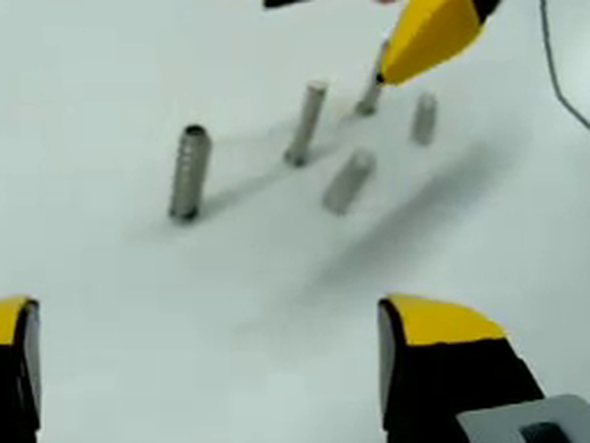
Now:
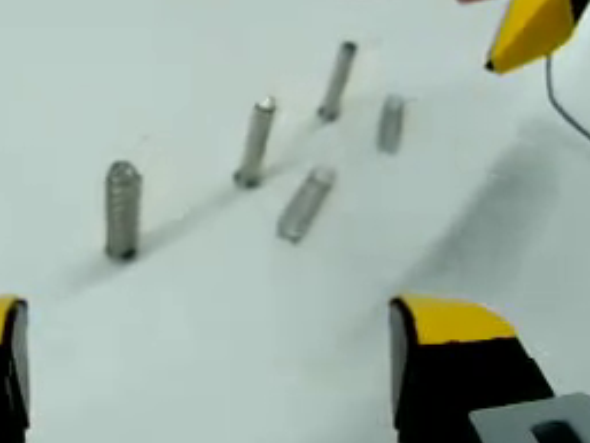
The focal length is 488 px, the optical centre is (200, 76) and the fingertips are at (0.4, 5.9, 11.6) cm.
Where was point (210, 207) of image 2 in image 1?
[262, 180]
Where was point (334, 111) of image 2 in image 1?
[371, 107]
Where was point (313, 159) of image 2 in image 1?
[354, 145]
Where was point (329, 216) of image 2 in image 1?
[368, 198]
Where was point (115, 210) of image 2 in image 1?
[184, 170]
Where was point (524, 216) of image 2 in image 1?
[542, 214]
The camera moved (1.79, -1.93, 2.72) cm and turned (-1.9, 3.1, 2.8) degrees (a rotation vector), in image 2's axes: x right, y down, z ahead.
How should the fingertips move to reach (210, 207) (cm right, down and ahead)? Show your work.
Match in image 1: (262, 180)
Lens distortion: small
With the camera's turn undone = (262, 180) rotated by (1.9, -3.1, -2.8) degrees = (240, 160)
Disparity in y = 160 − 207 = -47 px
Pixels from centre = 160 − 76 = 84 px
Depth = (focal length × move down − pixels from centre × move ahead) ÷ disparity = (488 × (-1.93) − 84 × 2.72) ÷ (-47) = (-941.84 − 228.48) ÷ (-47) = -1170.32 ÷ (-47) = 24.9 cm
Right of the camera ≈ 0.5 cm
Down from the camera ≈ 6.9 cm
Offset = (right, down, depth) − fingertips = (0.5, 6.9, 24.9) − (0.4, 5.9, 11.6) = (0.1, 1.0, 13.3) cm
Between the fingers? no
